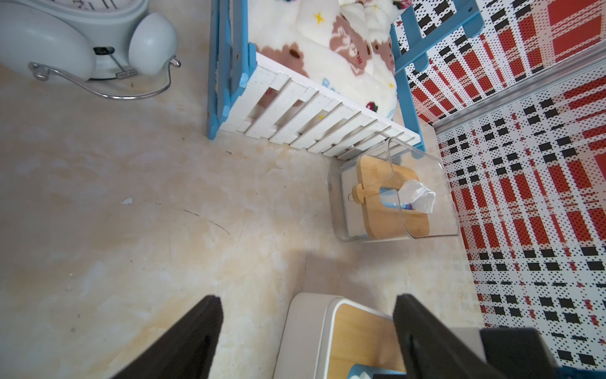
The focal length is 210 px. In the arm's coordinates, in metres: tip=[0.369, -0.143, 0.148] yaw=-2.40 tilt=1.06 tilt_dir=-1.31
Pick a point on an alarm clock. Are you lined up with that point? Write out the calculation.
Alarm clock: at (80, 41)
Going straight down, the gripper lands at: (212, 297)
Offset right in the image: about -0.126 m
Offset up in the image: about 0.148 m
Image right, in the arm's axes = (cos(yaw), sin(yaw)) = (cos(-2.40), sin(-2.40)) = (-0.737, -0.675)
Image up, in the arm's axes = (-sin(yaw), cos(yaw)) = (0.675, -0.737)
Move = offset right * image right + offset up * image up = -0.126 * (-0.737, -0.675) + 0.148 * (0.675, -0.737) = (0.193, -0.024) m
New position = tip + move = (0.369, -0.143) + (0.193, -0.024) = (0.562, -0.167) m
Distance to move = sqrt(0.193^2 + (-0.024)^2) = 0.194 m
Lined up (within 0.02 m)? 0.194 >= 0.02, so no
